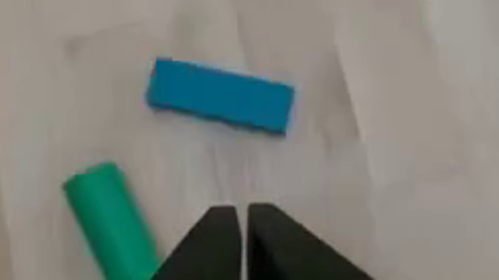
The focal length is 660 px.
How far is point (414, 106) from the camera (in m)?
0.326
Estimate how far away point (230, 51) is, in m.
0.343
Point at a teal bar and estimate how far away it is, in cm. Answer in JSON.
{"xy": [220, 96], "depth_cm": 32.7}
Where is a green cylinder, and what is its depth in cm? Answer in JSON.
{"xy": [112, 226], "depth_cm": 30.8}
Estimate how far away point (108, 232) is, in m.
0.308
